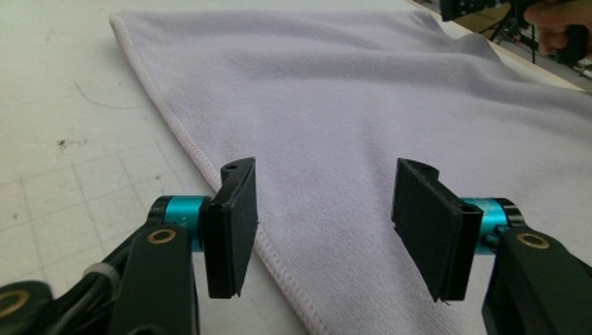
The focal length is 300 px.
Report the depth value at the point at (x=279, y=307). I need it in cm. 11.9
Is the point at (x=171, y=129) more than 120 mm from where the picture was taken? yes
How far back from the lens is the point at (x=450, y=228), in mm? 71
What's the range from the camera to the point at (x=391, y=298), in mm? 131
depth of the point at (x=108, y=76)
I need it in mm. 195
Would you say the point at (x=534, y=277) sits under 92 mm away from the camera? yes
